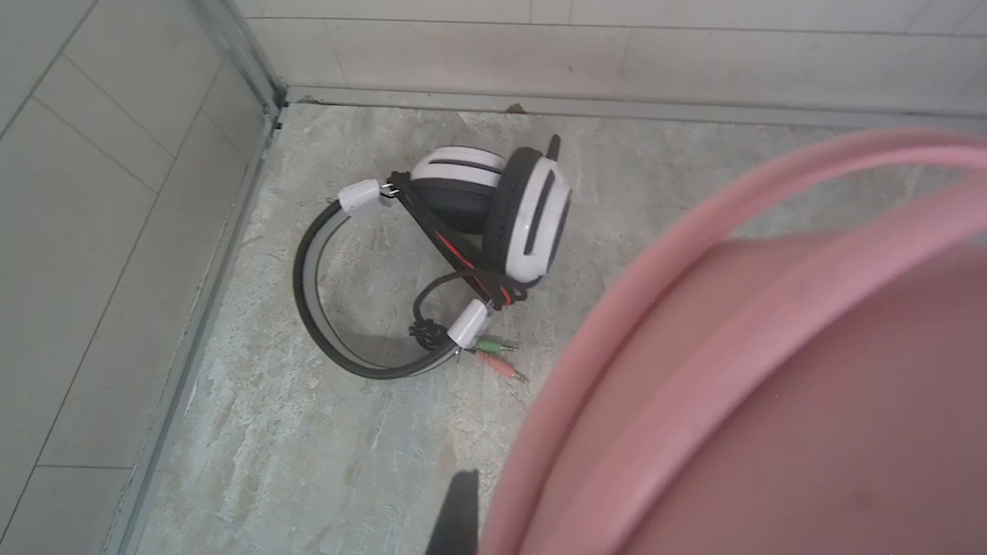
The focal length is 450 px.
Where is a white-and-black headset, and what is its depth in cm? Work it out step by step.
Location: (469, 195)
Edges: (300, 315), (570, 200)
Apparent size = √((570 − 300)² + (315 − 200)²) = 293 px
True size ≈ 22.5 cm
Distance = focal length × true size ÷ apparent size = 450 × 22.5 ÷ 293 = 34.6 cm
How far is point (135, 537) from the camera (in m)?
0.340
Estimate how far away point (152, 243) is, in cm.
41.1
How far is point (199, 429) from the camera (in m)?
0.366
